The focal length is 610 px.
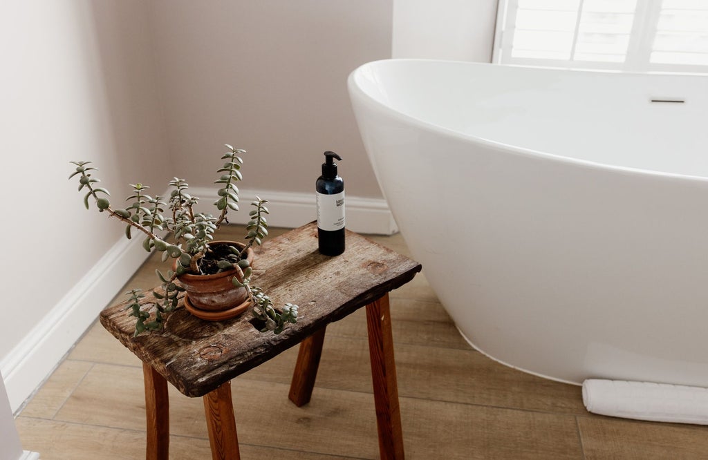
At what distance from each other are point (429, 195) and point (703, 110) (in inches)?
43.6

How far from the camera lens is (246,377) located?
152cm

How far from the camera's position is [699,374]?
55.2 inches

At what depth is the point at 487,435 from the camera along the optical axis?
1.35m

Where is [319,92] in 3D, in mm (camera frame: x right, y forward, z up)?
(-117, 2029, 462)

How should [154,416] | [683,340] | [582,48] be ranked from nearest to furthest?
[154,416], [683,340], [582,48]

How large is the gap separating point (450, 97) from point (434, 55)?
0.34m

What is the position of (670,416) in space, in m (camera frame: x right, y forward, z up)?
(0.72, 1.38, -0.43)

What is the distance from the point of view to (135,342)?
0.92 m

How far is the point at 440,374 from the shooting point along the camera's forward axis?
1.53 m

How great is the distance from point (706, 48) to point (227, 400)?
2040mm

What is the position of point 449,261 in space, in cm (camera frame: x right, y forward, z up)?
(22, 142, -7)

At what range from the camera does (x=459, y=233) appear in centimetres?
133

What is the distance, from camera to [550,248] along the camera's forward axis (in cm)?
124

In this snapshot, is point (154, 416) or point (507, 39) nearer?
point (154, 416)

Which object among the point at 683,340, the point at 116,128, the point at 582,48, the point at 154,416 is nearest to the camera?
the point at 154,416

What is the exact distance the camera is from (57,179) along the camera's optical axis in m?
1.54

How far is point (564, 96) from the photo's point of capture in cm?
192

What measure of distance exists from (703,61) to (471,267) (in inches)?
55.0

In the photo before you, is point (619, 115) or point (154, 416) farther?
point (619, 115)

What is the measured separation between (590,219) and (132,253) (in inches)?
55.0

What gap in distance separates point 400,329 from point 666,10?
1437mm

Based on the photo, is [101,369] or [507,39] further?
[507,39]
